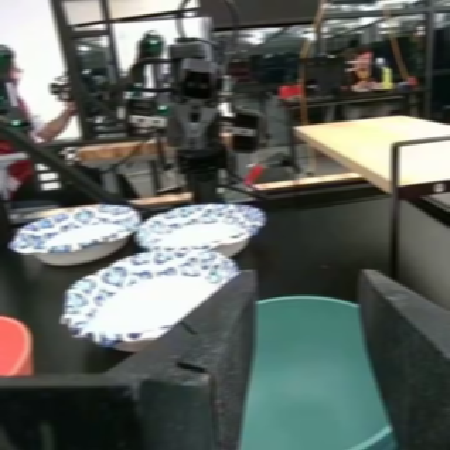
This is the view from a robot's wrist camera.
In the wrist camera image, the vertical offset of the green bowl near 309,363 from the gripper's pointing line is 5.9 in down.
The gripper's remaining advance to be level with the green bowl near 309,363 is 6.2 in.
